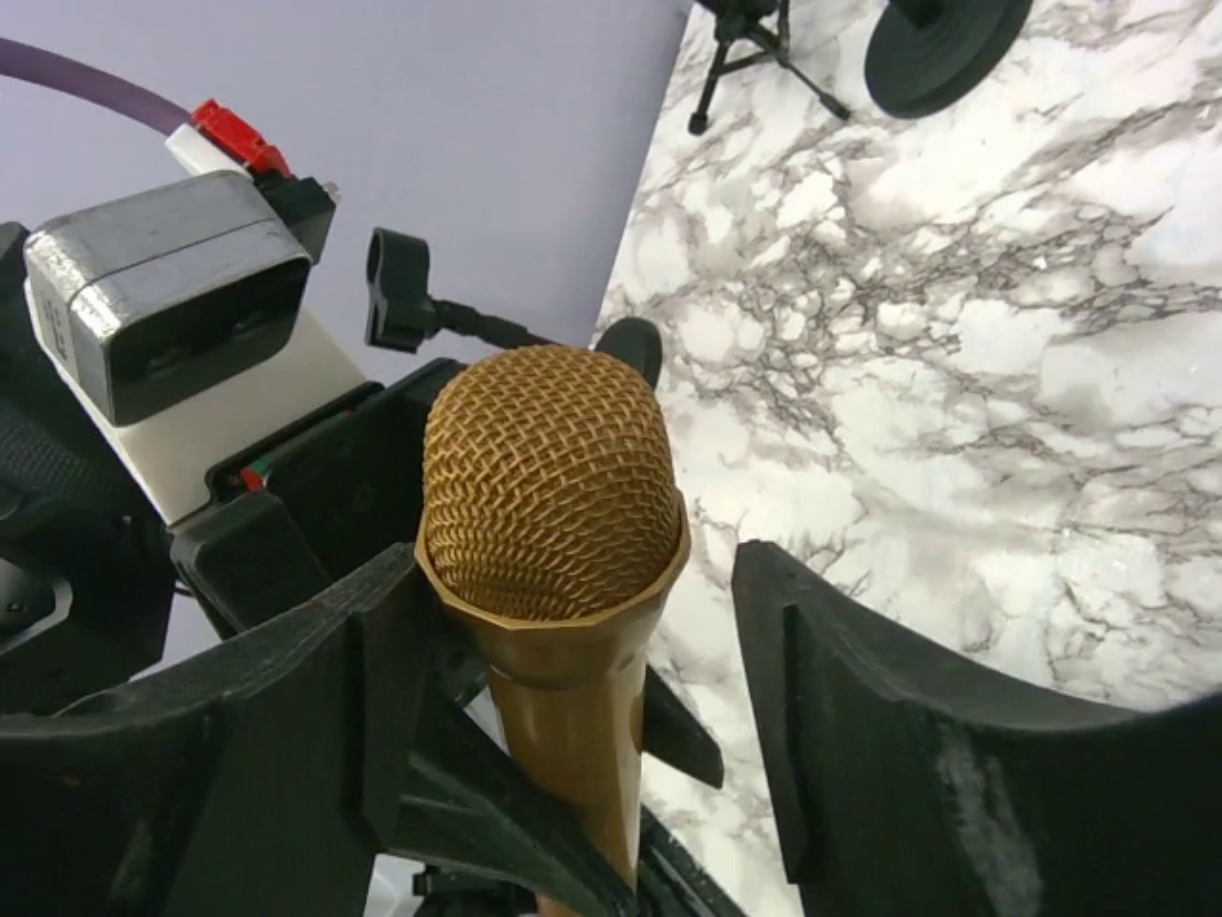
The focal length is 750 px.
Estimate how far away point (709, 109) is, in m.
0.68
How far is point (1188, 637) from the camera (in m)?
0.29
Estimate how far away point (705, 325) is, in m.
0.61
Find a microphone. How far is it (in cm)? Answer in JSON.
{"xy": [554, 543], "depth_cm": 11.6}
